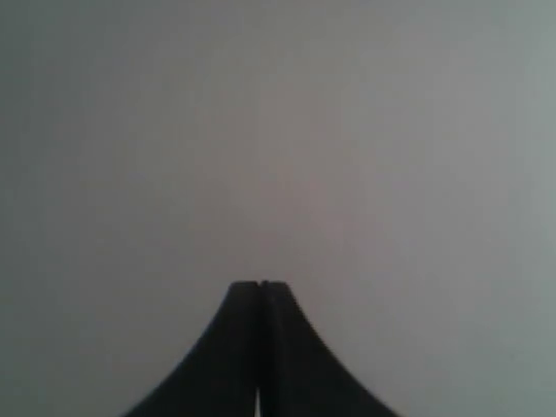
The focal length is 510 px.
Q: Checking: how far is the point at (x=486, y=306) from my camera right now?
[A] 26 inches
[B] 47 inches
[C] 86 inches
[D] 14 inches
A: D
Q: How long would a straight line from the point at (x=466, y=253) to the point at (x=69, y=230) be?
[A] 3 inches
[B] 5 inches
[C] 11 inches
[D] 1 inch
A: C
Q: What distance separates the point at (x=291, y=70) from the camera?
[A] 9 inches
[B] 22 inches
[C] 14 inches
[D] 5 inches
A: C
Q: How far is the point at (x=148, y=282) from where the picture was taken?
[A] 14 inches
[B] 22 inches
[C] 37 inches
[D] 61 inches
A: A
